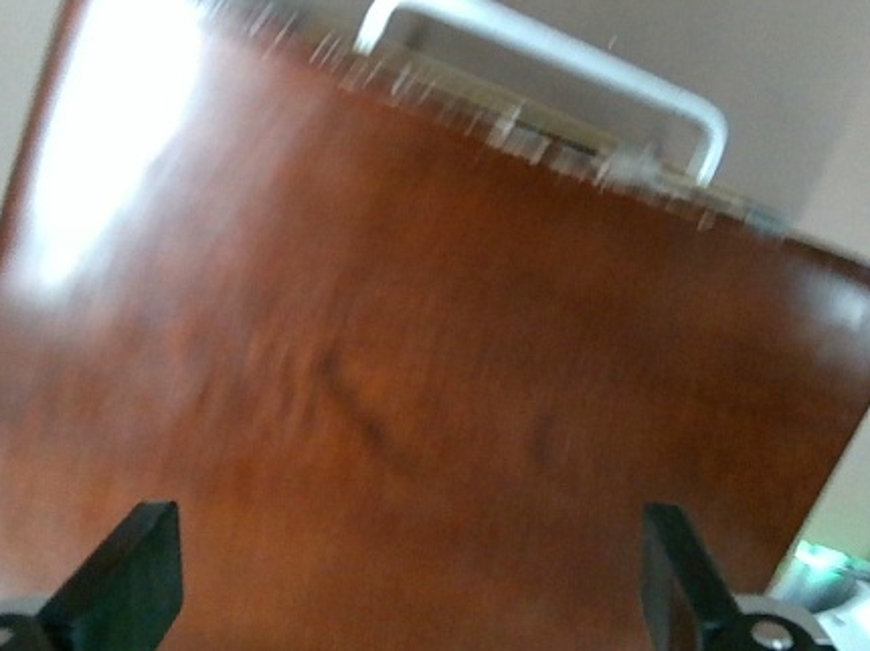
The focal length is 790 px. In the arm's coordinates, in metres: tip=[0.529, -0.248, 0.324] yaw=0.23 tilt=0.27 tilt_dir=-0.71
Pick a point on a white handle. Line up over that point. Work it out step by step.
White handle: at (547, 41)
Where the gripper would land: (376, 301)
Offset right in the image ≈ 0.120 m
Offset up in the image ≈ 0.073 m
Image right, in the arm's axes = (cos(yaw), sin(yaw)) = (cos(0.23), sin(0.23)) = (0.974, 0.228)
Image up, in the arm's axes = (-sin(yaw), cos(yaw)) = (-0.228, 0.974)
Move = offset right · image right + offset up · image up = 0.120 · (0.974, 0.228) + 0.073 · (-0.228, 0.974) = (0.100, 0.098) m
Goal = tip + move = (0.529, -0.248) + (0.100, 0.098) = (0.629, -0.150) m
Distance to move = √(0.100² + 0.098²) = 0.140 m
Already lined up (within 0.02 m)? 0.140 ≥ 0.02, so no
